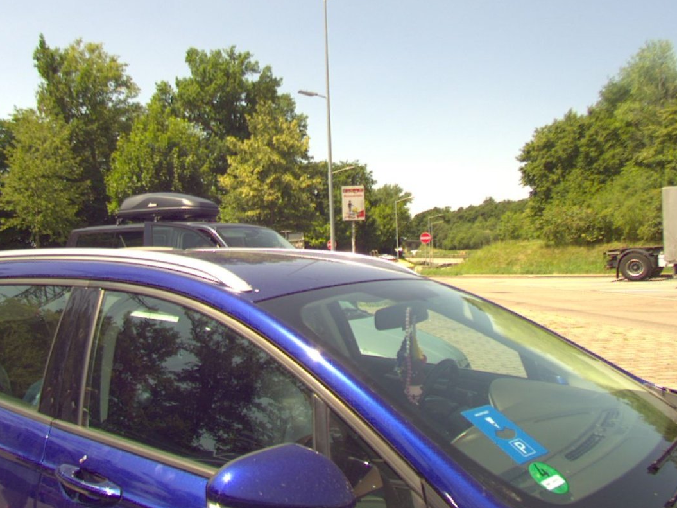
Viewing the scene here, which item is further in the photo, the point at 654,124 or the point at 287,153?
the point at 654,124

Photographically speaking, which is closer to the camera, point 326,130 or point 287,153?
point 287,153

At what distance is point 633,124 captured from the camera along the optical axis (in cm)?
5156

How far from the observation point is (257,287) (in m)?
2.48

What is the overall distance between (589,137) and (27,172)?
37817 millimetres

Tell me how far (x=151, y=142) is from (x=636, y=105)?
3314 centimetres

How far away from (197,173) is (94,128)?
14.3m

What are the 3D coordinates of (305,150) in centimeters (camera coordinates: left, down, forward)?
(131, -379, 2421)

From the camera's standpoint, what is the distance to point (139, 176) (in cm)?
3360

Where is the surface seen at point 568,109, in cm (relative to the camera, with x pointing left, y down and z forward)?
(-1685, -1052, 5132)

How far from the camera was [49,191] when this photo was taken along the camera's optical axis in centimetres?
3006

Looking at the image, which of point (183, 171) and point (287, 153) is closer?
point (287, 153)

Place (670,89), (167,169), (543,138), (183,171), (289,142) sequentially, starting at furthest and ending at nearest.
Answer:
(543,138), (670,89), (167,169), (183,171), (289,142)

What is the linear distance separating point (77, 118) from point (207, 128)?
1047 inches

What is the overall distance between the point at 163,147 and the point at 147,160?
3.75ft

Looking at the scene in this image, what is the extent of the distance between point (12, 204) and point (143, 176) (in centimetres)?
918

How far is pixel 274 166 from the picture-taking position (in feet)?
79.0

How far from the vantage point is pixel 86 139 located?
143 feet

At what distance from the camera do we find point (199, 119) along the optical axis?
70804 mm

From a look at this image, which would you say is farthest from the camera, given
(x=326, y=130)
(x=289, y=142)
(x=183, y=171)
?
(x=183, y=171)

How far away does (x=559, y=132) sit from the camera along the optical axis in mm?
50429

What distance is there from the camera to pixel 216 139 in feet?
241

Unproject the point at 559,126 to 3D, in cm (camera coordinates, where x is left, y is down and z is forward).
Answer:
(-1595, -917, 5049)
